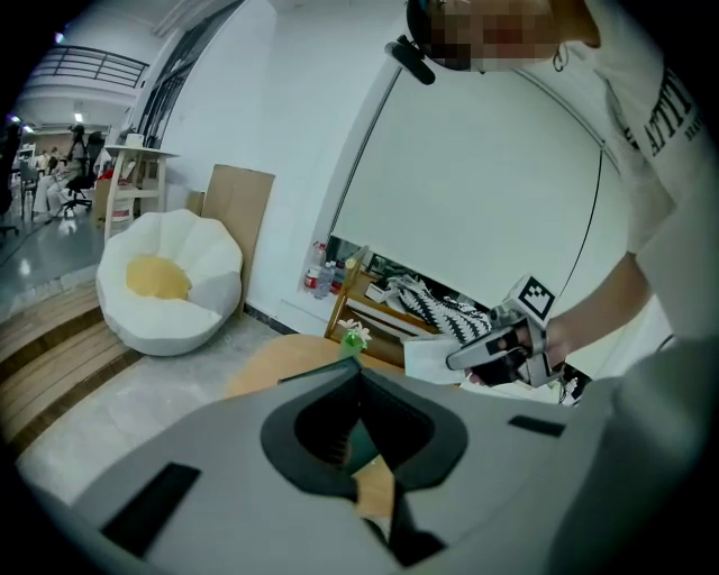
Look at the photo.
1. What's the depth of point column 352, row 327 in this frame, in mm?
approximately 565 millimetres
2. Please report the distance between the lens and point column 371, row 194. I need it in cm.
approximately 96.0 centimetres
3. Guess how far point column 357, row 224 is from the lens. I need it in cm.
approximately 103.1 centimetres
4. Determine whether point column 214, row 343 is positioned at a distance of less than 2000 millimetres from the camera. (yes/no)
yes
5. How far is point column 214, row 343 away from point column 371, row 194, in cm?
approximately 135.1 centimetres
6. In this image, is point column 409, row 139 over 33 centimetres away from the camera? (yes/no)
yes
